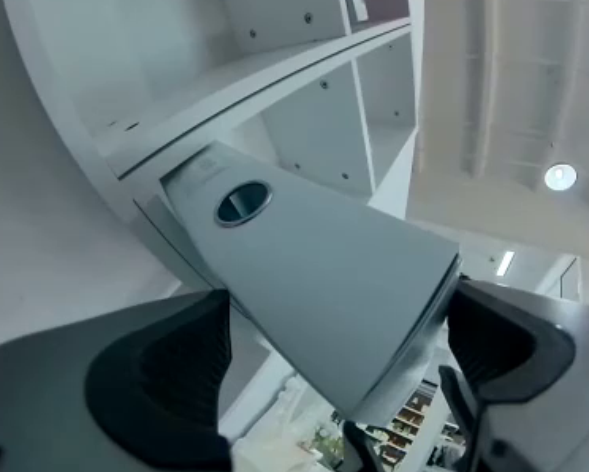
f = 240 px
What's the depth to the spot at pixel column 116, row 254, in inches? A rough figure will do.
15

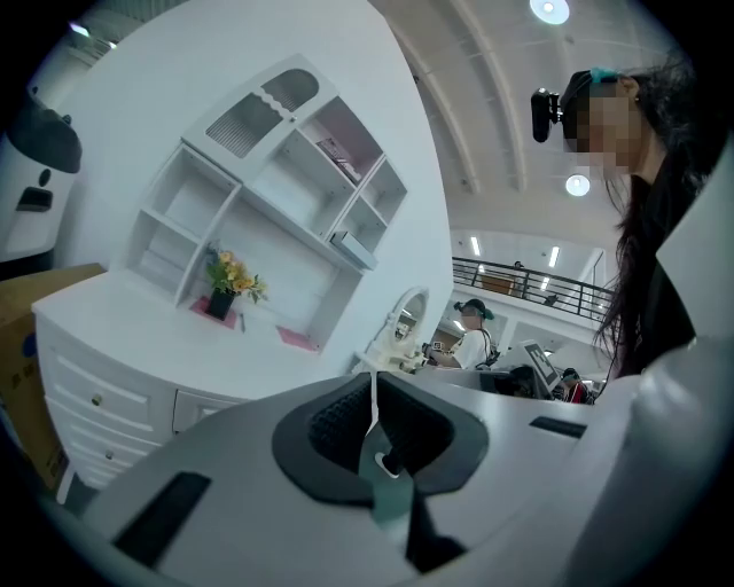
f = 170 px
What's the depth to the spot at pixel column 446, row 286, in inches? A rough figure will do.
94

